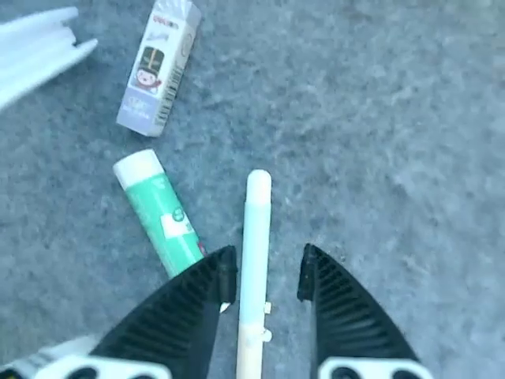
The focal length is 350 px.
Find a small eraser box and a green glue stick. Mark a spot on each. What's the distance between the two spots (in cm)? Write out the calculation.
Small eraser box: at (158, 66), depth ≈ 16.2 cm
Green glue stick: at (162, 214), depth ≈ 16.6 cm
Difference in the image plane ≈ 6.7 cm
Depth difference = 16.6 - 16.2 = 0.4 cm
Straight-line distance = sqrt(difference in the image plane^2 + depth difference^2) = sqrt(6.7^2 + 0.4^2) = 6.7 cm
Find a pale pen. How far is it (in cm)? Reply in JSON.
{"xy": [256, 229], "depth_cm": 16.4}
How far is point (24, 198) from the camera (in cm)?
18.8
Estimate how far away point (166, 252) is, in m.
0.166
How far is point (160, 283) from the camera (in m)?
0.183
